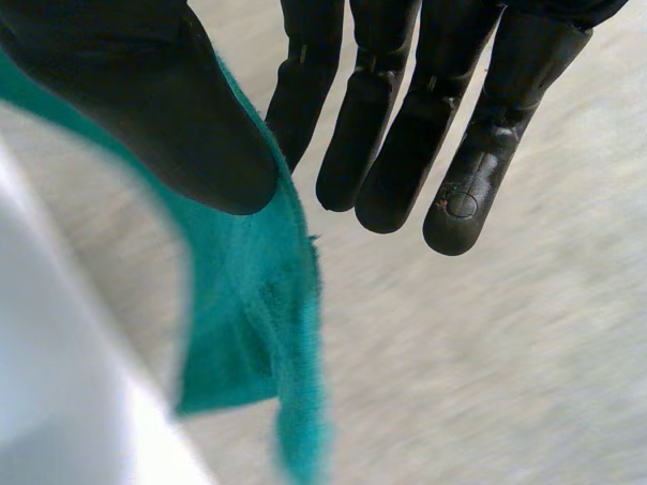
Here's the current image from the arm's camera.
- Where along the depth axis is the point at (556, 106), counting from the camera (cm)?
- 59.7cm
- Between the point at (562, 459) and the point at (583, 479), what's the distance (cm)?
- 3.5cm
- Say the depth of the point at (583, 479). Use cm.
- 56.0cm
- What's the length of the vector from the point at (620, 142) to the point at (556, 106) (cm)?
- 10.0cm
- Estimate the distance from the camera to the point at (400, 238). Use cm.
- 60.3cm
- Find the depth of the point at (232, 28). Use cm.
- 64.4cm
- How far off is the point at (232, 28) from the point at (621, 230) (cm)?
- 63.7cm
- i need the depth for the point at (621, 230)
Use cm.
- 57.9cm
